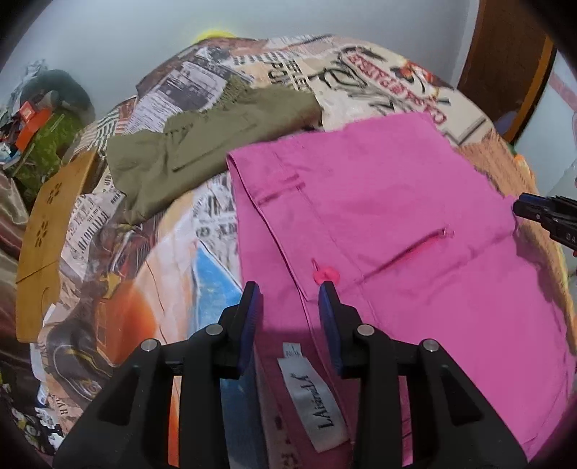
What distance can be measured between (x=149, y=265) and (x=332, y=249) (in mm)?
156

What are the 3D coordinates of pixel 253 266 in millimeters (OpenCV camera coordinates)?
(-25, 23, 149)

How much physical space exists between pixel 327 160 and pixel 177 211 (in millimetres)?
170

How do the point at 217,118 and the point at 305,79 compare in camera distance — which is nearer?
the point at 217,118

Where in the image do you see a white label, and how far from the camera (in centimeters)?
[313, 397], 8.6 centimeters

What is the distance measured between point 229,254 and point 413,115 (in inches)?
12.87

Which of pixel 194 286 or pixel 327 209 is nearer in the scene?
pixel 194 286

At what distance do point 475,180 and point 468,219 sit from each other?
9.1cm

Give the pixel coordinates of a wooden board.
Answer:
(47, 231)

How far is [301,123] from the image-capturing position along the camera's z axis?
23.1cm

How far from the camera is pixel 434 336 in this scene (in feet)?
0.364

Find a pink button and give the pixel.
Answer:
[326, 276]

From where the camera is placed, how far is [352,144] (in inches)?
9.17

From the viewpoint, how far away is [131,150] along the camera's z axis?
0.905 ft

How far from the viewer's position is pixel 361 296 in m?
0.131

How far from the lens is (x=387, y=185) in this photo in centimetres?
19.3

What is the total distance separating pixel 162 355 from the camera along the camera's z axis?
6.4cm

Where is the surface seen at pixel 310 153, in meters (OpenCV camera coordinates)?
(0.022, -0.082, 0.220)

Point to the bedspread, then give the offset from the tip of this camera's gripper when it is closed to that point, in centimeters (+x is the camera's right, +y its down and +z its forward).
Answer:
[390,83], offset (20.1, -33.4, 20.7)

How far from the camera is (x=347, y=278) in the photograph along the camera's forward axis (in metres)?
0.137

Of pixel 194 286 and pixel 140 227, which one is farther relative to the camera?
pixel 140 227

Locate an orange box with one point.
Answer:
(34, 122)
